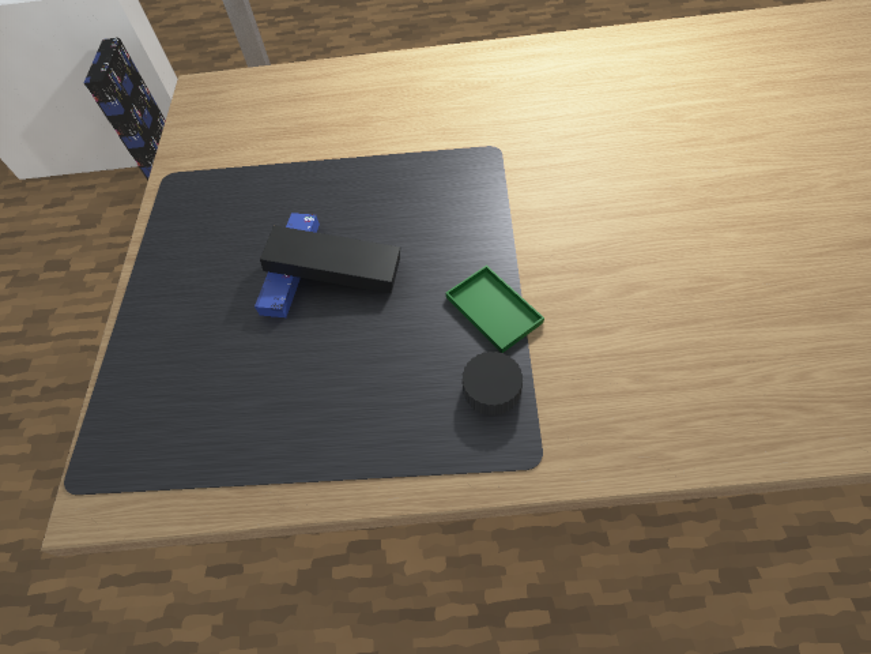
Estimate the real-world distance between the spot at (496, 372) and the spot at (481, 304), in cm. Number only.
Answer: 9.9
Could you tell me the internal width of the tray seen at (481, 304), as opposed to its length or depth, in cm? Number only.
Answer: 5.5
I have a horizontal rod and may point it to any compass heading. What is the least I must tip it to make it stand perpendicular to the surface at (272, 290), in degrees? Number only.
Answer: 90
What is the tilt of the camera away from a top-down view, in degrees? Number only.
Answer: 33
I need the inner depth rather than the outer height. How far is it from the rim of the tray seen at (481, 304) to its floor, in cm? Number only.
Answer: 0.8
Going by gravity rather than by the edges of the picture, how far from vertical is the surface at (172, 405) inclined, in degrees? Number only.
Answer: 90
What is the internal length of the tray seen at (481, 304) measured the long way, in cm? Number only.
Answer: 9.0
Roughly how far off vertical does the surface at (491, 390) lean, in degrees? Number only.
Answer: 90
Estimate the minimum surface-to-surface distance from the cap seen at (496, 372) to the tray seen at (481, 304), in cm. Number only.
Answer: 1.2
